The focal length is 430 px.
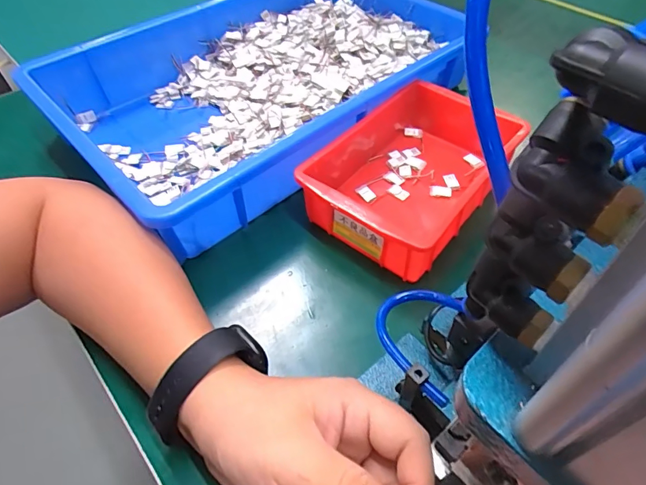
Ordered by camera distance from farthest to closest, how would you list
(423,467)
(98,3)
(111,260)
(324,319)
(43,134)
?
(98,3), (43,134), (324,319), (111,260), (423,467)

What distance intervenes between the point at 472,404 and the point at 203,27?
54.5 centimetres

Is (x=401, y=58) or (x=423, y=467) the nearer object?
(x=423, y=467)

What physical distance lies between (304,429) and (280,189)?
0.233 meters

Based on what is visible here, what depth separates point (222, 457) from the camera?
22.2 centimetres

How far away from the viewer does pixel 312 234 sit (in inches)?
15.56

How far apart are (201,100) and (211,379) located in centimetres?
37.7

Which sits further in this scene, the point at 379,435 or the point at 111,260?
the point at 111,260

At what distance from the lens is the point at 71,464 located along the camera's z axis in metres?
1.129

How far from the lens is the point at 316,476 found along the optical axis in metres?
0.197

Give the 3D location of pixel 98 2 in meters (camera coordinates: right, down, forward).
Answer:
(-0.584, -0.627, 1.113)

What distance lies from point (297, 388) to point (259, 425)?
0.027 metres

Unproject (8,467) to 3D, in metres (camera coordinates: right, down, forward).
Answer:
(-0.743, 0.531, 1.095)

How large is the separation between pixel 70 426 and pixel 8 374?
0.198 m

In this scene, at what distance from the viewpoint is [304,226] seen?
0.399 m

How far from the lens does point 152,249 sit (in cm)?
30.7

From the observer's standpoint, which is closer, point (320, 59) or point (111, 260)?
point (111, 260)

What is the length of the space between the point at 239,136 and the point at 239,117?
0.138 ft

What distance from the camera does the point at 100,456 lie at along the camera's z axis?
113.9 cm

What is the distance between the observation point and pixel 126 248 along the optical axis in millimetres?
302

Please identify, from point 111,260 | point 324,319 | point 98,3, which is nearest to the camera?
point 111,260

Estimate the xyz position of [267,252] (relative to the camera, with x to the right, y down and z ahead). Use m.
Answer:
(-0.049, 0.008, 0.385)

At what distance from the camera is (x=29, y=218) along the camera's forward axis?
11.91 inches
